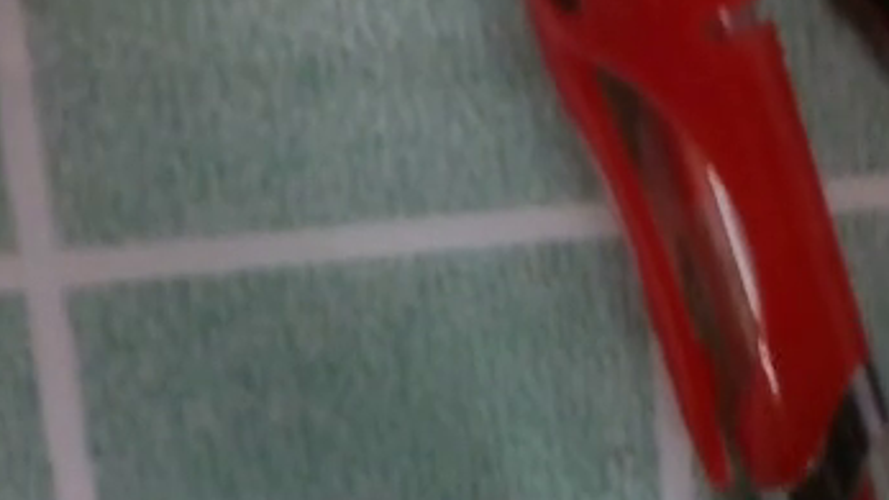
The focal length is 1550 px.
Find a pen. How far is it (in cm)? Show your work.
Position in the image: (664, 57)
Edges: (696, 450), (880, 394)
Size in pixels = sqrt((880 - 696)**2 + (450 - 394)**2) = 192 px
Physical size ~ 1.4 cm
Distance from the camera = focal length * physical size / size in pixels = 1550 * 1.4 / 192 = 11.3 cm
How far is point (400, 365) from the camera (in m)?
0.120
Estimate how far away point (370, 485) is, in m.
0.121
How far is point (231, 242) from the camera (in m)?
0.116
